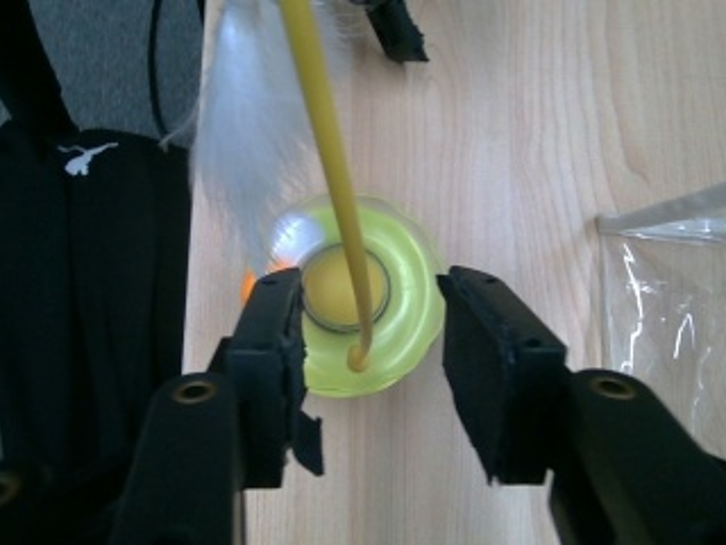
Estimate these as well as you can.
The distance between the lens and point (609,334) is 27.7 centimeters.
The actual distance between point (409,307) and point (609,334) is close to 13.8 centimeters.
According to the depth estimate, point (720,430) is 27.8 centimeters from the camera.
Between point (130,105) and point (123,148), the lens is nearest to point (123,148).
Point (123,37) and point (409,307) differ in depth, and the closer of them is point (409,307).
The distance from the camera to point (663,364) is 27.9 centimeters.
